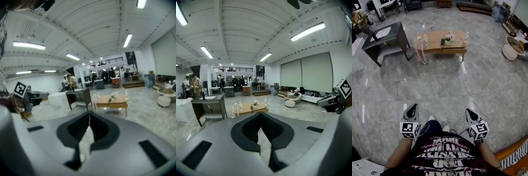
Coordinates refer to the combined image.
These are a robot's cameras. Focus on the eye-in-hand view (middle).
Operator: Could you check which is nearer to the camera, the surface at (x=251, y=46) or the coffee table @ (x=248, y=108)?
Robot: The coffee table @ (x=248, y=108).
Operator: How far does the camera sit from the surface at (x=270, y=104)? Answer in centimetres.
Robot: Roughly 242.8 centimetres.
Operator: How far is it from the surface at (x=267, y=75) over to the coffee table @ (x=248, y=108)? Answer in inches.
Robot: Roughly 190.8 inches.
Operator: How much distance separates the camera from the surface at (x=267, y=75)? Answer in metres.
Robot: Roughly 5.601 metres.
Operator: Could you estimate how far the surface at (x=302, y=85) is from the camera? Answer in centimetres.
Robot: Roughly 291.7 centimetres.
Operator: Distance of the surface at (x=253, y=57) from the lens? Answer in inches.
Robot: Roughly 131.8 inches.
